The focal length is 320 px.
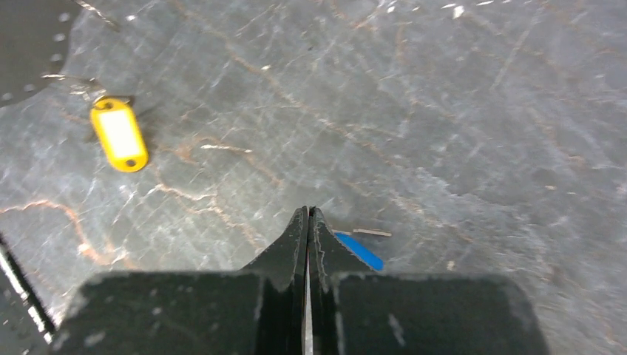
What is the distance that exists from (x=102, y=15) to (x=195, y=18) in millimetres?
70

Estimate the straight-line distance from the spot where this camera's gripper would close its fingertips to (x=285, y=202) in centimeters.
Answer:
5.3

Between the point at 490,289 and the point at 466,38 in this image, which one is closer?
the point at 490,289

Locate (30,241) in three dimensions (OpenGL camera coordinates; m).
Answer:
(-0.190, -0.042, -0.214)

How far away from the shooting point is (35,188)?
217 millimetres

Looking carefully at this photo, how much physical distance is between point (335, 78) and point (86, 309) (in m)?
0.19

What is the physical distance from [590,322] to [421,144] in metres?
0.14

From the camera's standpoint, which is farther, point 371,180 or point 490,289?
point 371,180

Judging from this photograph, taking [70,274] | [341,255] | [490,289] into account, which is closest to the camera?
[490,289]

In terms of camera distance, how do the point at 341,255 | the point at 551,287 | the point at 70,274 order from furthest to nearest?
the point at 70,274 → the point at 551,287 → the point at 341,255

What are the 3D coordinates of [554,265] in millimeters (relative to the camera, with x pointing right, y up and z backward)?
(140, -50, -183)

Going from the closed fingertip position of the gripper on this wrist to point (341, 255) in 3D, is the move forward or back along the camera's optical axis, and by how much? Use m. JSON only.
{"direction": "back", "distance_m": 0.059}

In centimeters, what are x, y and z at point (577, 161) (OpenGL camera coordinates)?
(15.7, 1.0, -18.7)

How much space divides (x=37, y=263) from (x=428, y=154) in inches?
10.44

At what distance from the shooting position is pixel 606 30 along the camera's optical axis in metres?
0.19

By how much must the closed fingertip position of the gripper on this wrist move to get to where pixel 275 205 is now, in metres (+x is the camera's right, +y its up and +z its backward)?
(-0.021, 0.000, -0.051)

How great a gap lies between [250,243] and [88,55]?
17.6cm

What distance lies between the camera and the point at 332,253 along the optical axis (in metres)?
0.09

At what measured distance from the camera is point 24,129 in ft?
0.73

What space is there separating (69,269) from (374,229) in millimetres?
201

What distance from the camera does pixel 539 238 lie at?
0.18 m

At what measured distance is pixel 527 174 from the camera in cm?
18.9

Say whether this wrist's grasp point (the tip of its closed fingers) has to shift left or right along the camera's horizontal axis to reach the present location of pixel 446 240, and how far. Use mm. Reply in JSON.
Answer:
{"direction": "right", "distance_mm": 81}

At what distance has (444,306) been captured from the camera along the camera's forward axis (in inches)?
1.22

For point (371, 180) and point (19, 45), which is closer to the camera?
point (371, 180)

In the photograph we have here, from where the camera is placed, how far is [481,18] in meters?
0.20

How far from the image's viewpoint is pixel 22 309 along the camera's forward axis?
8.24 inches
